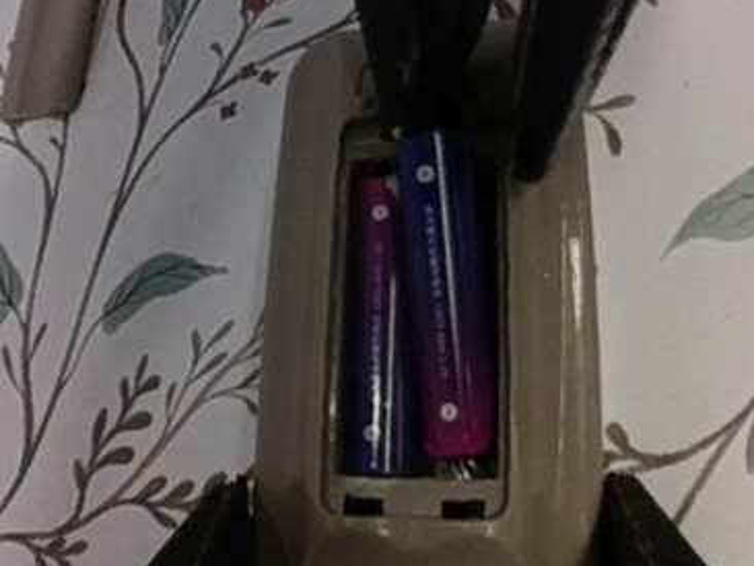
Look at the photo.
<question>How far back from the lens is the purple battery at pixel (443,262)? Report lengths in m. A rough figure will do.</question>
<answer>About 0.09 meters</answer>
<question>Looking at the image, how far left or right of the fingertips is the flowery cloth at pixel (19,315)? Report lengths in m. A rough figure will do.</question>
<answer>0.08 meters to the left</answer>
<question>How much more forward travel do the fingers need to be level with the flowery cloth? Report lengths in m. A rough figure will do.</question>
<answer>About 0.04 meters</answer>
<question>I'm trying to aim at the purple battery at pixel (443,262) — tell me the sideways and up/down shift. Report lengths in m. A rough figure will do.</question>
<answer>0.00 meters to the right, 0.04 meters up</answer>
